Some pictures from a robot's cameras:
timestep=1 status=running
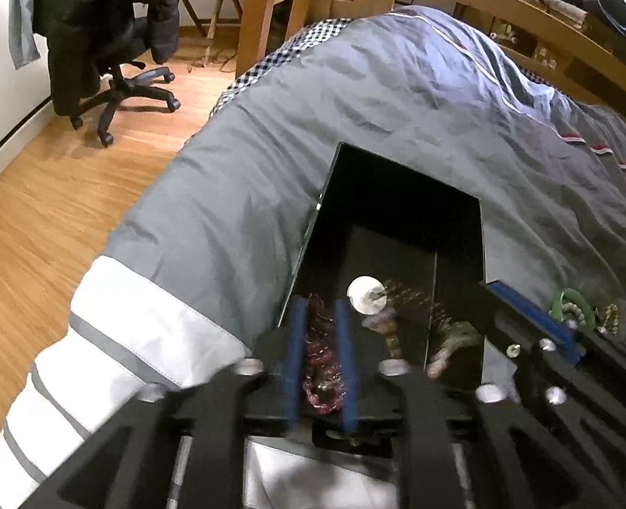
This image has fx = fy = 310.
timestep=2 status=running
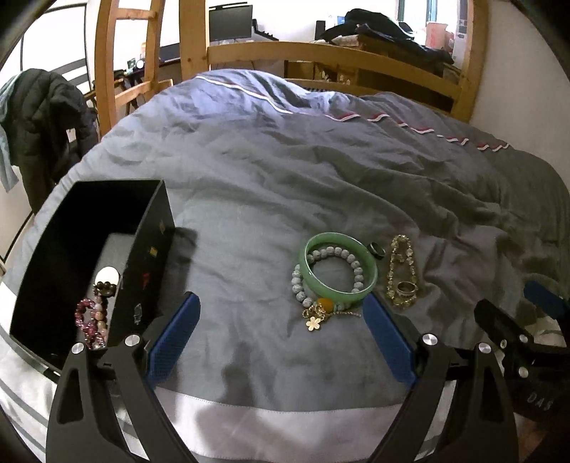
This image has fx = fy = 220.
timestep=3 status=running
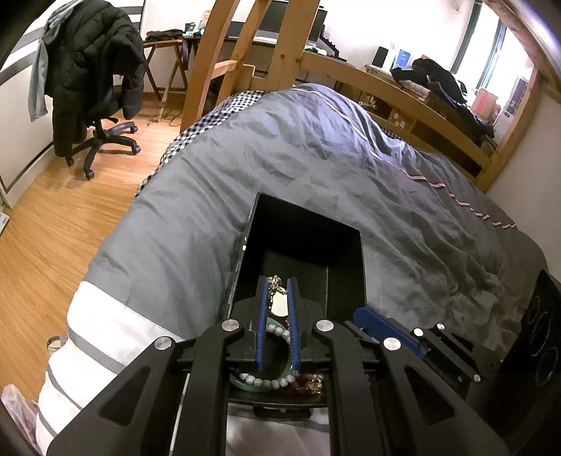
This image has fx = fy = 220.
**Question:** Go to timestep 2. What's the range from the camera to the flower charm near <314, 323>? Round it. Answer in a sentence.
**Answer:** The depth is 6 inches.

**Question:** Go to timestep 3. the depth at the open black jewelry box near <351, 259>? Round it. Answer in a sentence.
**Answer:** The open black jewelry box near <351, 259> sits about 9 inches away.

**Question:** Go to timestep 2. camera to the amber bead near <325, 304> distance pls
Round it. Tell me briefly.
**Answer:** Approximately 7 inches.

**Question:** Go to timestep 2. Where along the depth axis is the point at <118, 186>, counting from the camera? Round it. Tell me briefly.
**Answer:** Maybe 6 inches.

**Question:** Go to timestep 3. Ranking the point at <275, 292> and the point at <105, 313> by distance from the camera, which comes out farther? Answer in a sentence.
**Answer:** That would be the point at <275, 292>.

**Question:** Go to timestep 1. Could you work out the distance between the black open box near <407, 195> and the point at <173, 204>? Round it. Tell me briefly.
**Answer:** Looks like 7 inches.

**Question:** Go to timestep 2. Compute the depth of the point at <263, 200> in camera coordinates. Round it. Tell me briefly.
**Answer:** Roughly 9 inches from the viewpoint.

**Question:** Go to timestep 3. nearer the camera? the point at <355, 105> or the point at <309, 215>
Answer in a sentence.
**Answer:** The point at <309, 215> sits closer.

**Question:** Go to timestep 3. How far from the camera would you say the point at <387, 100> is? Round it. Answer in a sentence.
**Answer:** Its depth is about 24 inches.

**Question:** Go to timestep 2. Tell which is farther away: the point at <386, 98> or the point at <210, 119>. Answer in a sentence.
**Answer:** The point at <386, 98> is farther.

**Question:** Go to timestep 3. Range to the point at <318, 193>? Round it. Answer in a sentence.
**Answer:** It's roughly 11 inches from the lens.

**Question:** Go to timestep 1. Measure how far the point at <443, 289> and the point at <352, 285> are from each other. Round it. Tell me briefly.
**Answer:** Somewhere around 3 inches.

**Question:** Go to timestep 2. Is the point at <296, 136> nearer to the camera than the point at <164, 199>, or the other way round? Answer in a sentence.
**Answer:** The closer one is the point at <164, 199>.

